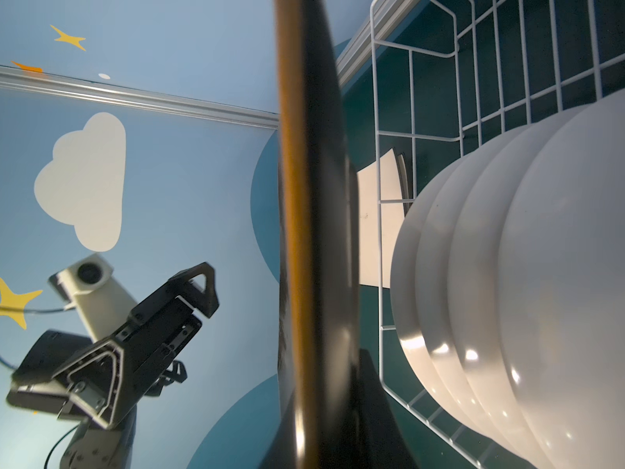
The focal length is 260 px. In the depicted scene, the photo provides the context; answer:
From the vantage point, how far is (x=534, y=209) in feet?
0.36

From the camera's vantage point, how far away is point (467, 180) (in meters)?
0.15

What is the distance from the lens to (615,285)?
95 mm

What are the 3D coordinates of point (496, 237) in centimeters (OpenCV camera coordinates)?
(8.9, 0.1, 12.1)

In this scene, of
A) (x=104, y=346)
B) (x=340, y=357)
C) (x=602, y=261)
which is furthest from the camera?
(x=104, y=346)

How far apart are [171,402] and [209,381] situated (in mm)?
91

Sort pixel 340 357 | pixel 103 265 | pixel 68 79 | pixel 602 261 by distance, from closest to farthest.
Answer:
1. pixel 340 357
2. pixel 602 261
3. pixel 103 265
4. pixel 68 79

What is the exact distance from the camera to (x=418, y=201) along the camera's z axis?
17.7cm

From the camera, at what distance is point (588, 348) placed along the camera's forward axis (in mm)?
99

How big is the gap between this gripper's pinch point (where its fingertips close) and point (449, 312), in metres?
0.09

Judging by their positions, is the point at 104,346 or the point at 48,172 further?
the point at 48,172

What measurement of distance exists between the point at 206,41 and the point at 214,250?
1.548 feet

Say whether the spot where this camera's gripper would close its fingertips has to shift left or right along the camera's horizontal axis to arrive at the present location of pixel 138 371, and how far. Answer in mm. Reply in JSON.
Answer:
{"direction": "left", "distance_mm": 175}

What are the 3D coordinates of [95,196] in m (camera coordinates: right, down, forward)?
(-0.522, -0.090, 0.667)

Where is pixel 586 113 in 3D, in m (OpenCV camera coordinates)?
(0.130, -0.054, 0.112)

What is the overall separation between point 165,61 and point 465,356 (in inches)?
27.48

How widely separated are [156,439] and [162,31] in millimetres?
858

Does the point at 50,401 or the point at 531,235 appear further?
the point at 50,401

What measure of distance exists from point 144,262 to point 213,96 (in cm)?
43.9

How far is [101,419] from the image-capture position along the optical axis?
0.27 m

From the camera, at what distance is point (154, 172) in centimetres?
70.5

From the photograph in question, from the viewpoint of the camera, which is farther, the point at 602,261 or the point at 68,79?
the point at 68,79

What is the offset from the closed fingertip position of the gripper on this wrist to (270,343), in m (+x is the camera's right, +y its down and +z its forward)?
(-0.126, 0.254, 0.713)

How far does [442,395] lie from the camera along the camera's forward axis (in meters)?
0.17

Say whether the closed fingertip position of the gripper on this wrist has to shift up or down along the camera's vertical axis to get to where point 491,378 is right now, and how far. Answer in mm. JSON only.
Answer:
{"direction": "down", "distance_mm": 22}

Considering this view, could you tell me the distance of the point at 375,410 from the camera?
65 millimetres

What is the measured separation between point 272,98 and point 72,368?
2.095 ft
